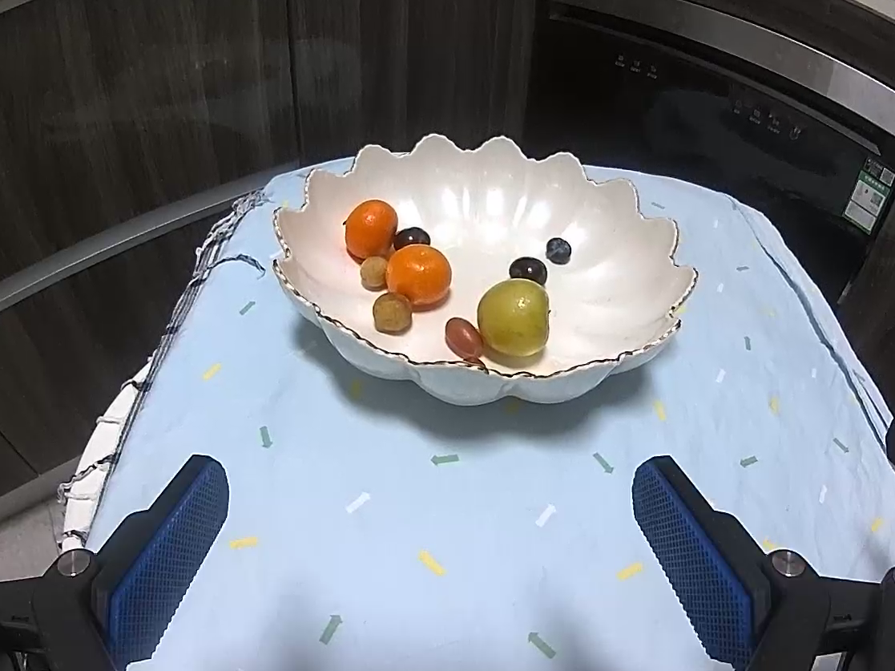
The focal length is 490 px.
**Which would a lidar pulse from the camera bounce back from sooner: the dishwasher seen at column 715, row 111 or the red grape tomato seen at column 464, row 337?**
the red grape tomato

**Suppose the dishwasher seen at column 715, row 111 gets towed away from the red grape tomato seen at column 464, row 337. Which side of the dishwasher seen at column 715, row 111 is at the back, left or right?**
left

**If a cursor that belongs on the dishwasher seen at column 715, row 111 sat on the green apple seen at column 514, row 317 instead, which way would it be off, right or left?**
left

